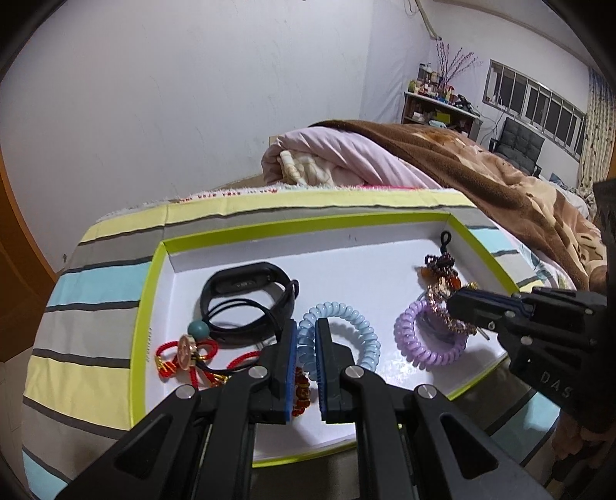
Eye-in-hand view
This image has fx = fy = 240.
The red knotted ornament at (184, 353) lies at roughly 4.3 in from the camera.
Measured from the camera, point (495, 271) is 6.6 in away.
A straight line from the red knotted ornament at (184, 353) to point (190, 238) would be 3.6 in long.
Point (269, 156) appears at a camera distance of 22.7 in.
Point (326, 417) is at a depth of 2.6 in.
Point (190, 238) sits 6.5 in from the camera.
